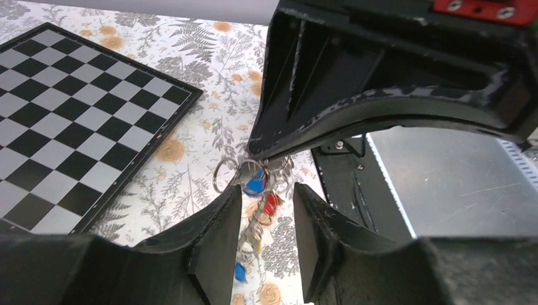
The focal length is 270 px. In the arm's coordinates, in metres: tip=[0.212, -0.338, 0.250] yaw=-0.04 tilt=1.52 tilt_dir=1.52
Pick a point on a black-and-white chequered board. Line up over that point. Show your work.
Black-and-white chequered board: pixel (92, 108)
Going straight down, the gripper lands at: (231, 281)
Offset right in the picture ≈ -0.231 m
Offset up in the picture ≈ 0.229 m
Picture right, in the arm's axes = (cos(yaw), sin(yaw)) = (cos(-0.04), sin(-0.04)) = (0.999, -0.040)
Picture up, in the arm's axes = (-sin(yaw), cos(yaw)) = (0.040, 0.999)
Move = offset right × picture right + offset up × picture up = -0.231 × (0.999, -0.040) + 0.229 × (0.040, 0.999) = (-0.222, 0.238) m
New position = tip + move = (0.212, -0.338) + (-0.222, 0.238) = (-0.010, -0.100) m
Length of the move = √((-0.222)² + 0.238²) = 0.325 m
Lined up already (within 0.02 m)? 0.325 ≥ 0.02, so no
